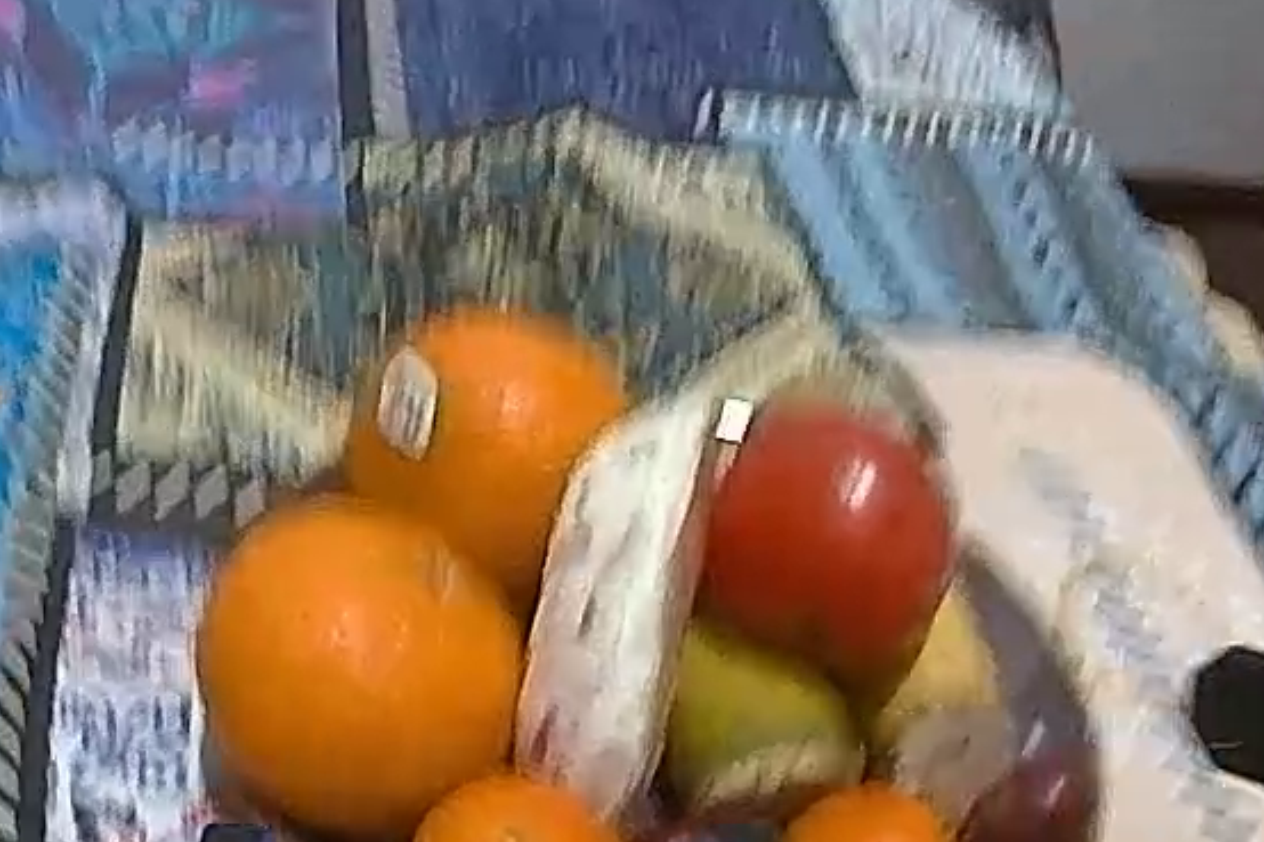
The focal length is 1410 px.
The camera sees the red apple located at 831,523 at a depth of 10.0 inches.
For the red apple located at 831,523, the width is 1.9 inches.
